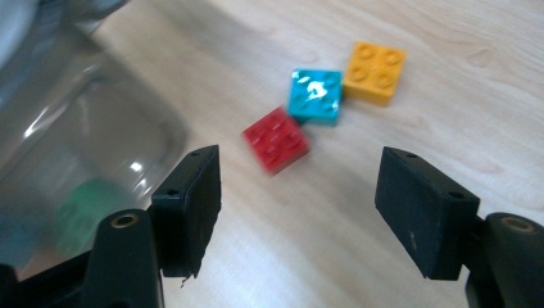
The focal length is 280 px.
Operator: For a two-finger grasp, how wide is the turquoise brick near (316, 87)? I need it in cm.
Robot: ~3.1 centimetres
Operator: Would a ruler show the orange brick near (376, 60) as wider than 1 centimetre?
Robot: Yep
